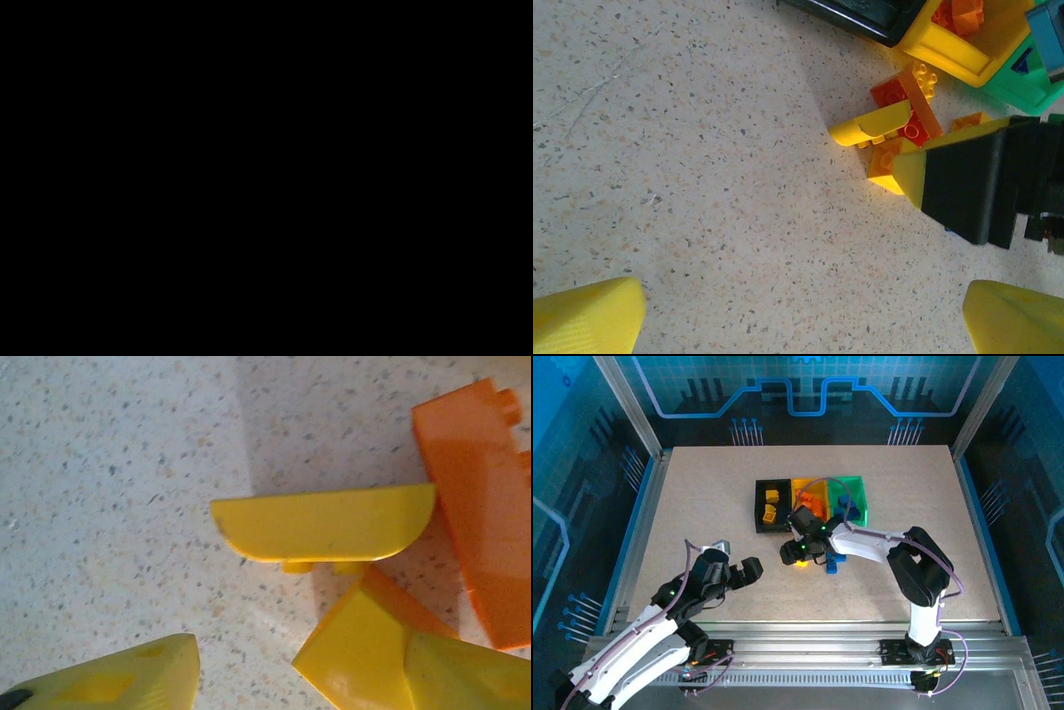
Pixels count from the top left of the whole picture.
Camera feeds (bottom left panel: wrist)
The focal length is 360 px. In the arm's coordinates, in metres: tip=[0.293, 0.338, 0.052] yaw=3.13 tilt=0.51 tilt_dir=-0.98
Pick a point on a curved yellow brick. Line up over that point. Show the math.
Curved yellow brick: pixel (322, 522)
Spot straight below the gripper: (305, 645)
Error right in the image ≈ 0.004 m
Error up in the image ≈ 0.032 m
Image right, in the arm's axes = (cos(yaw), sin(yaw)) = (cos(3.13), sin(3.13)) = (-1.000, 0.012)
Image up, in the arm's axes = (-sin(yaw), cos(yaw)) = (-0.012, -1.000)
Move = error right × image right + error up × image up = 0.004 × (-1.000, 0.012) + 0.032 × (-0.012, -1.000) = (-0.004, -0.032) m
Target = tip + move = (0.293, 0.338) + (-0.004, -0.032) = (0.289, 0.306) m
Length of the move = √((-0.004)² + (-0.032)²) = 0.032 m
Lined up before moving (within 0.02 m)? 0.032 ≥ 0.02, so no
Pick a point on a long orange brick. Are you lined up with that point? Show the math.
Long orange brick: pixel (493, 542)
Spot straight below the gripper: (305, 645)
Error right in the image ≈ 0.046 m
Error up in the image ≈ 0.029 m
Image right, in the arm's axes = (cos(yaw), sin(yaw)) = (cos(3.13), sin(3.13)) = (-1.000, 0.012)
Image up, in the arm's axes = (-sin(yaw), cos(yaw)) = (-0.012, -1.000)
Move = error right × image right + error up × image up = 0.046 × (-1.000, 0.012) + 0.029 × (-0.012, -1.000) = (-0.046, -0.028) m
Target = tip + move = (0.293, 0.338) + (-0.046, -0.028) = (0.247, 0.310) m
Length of the move = √((-0.046)² + (-0.028)²) = 0.054 m
Lined up (within 0.02 m)? 0.054 ≥ 0.02, so no
